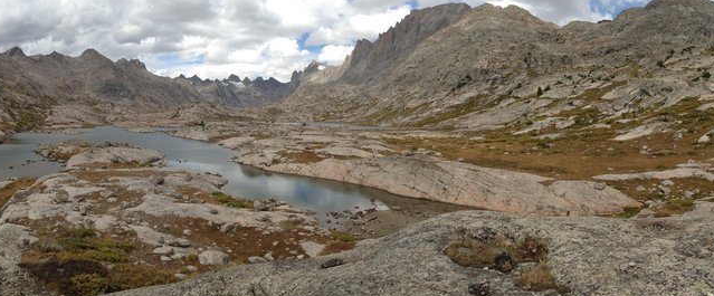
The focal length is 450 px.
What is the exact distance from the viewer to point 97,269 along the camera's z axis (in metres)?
26.9

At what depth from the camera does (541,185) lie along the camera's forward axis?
68.3m

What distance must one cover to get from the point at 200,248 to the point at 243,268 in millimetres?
22935

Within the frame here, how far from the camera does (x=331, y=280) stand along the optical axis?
17.1 meters

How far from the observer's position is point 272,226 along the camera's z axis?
4951 cm

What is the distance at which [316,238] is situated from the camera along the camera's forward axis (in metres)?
47.0

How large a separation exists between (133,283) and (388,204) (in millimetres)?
48015

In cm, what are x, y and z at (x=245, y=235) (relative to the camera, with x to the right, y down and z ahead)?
(-1140, 887, 4613)

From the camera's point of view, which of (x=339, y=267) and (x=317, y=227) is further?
(x=317, y=227)

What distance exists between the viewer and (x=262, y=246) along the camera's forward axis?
4378 centimetres

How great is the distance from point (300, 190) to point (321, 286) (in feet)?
209

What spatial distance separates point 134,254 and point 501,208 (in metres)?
48.6

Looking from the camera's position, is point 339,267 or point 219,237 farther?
point 219,237

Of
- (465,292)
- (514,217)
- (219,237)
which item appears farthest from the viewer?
(219,237)

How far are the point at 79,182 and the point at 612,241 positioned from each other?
65500 mm

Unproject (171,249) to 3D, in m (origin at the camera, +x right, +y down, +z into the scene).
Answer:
(-15.84, 8.67, 38.48)

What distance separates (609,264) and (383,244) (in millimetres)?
9975

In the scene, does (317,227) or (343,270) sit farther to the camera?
(317,227)

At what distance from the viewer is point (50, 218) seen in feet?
141

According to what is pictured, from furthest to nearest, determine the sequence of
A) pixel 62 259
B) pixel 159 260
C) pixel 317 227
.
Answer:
pixel 317 227, pixel 159 260, pixel 62 259

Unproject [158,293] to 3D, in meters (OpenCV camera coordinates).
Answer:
(-8.85, 6.45, 20.07)

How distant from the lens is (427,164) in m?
79.9

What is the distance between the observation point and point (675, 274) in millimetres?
14032
